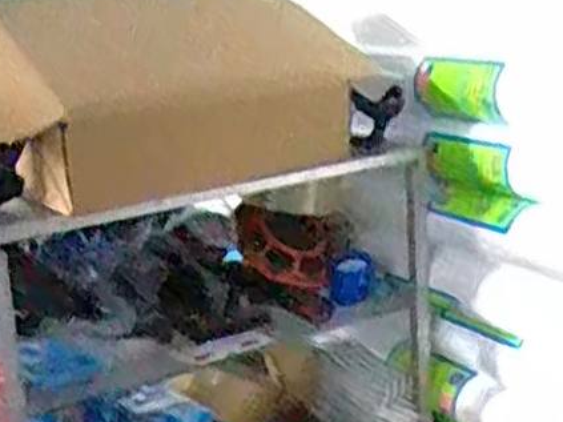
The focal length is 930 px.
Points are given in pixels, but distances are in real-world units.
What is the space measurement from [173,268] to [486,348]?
0.957ft

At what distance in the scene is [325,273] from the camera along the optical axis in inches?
36.34

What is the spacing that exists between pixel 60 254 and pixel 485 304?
36.7 cm

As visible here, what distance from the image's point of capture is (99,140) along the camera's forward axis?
2.284 ft

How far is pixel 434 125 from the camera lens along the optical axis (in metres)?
0.84

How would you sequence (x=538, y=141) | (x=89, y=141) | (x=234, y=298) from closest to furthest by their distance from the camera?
(x=89, y=141), (x=538, y=141), (x=234, y=298)

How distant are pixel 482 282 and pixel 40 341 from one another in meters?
0.38

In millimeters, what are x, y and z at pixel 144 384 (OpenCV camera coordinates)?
(-124, 157, 831)

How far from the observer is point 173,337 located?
845 mm

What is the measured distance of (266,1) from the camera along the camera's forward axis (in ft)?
2.83

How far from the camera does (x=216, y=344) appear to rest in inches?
34.31

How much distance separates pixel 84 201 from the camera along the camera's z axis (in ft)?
2.33

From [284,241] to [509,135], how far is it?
23.2 cm

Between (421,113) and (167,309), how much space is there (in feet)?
0.95

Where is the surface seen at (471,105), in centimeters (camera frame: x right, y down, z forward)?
(16.4, -9.1, 81.8)

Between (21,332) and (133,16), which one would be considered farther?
(133,16)

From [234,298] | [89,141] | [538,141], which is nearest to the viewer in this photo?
[89,141]

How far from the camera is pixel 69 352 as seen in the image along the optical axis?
76.4 centimetres

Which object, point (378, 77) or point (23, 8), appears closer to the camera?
point (23, 8)

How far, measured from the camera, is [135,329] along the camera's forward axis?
0.81 metres

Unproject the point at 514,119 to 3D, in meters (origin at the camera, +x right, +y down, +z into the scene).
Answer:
(0.191, -0.076, 0.783)

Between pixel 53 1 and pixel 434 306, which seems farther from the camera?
pixel 434 306

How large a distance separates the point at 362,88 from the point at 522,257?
0.20m
